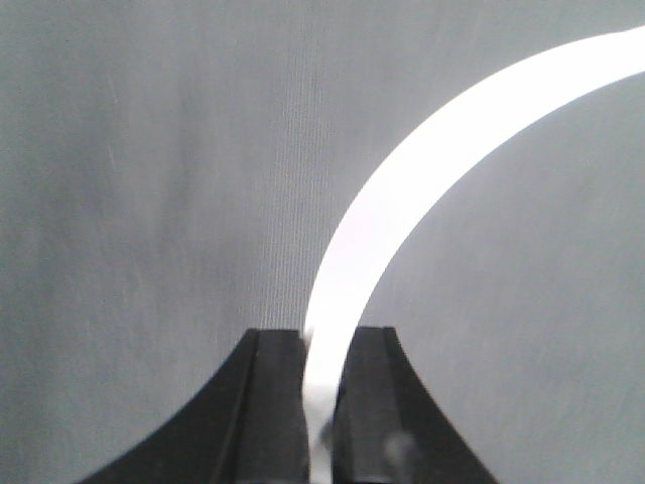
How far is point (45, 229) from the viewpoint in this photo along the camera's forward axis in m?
0.294

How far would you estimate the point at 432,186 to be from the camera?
96mm

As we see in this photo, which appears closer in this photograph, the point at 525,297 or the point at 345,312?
the point at 345,312

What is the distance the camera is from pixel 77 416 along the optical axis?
279 millimetres

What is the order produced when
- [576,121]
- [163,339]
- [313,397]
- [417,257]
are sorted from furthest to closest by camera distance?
[576,121], [417,257], [163,339], [313,397]

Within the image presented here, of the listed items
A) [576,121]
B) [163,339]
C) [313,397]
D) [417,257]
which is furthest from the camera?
[576,121]

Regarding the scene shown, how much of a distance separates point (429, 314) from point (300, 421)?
0.829 feet

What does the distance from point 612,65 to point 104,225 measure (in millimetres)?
273

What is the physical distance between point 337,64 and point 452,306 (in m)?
0.179

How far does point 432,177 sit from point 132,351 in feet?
0.806

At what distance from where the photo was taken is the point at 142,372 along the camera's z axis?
11.36 inches

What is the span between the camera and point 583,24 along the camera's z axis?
382 millimetres

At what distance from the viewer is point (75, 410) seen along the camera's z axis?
27.9cm

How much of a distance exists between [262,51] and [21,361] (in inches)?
9.27

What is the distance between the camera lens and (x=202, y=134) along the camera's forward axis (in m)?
0.318

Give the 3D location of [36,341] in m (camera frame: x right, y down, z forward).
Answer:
(-0.154, 0.069, 0.283)

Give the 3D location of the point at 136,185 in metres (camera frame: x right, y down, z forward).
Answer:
(-0.106, -0.021, 0.306)

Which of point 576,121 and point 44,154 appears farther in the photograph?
point 576,121

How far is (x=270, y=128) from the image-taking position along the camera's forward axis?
12.81 inches

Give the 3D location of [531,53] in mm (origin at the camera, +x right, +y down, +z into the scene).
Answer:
(161, -121, 368)

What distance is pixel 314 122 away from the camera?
33.1cm

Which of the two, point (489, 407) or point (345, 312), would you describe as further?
point (489, 407)

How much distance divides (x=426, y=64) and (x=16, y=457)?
0.348m
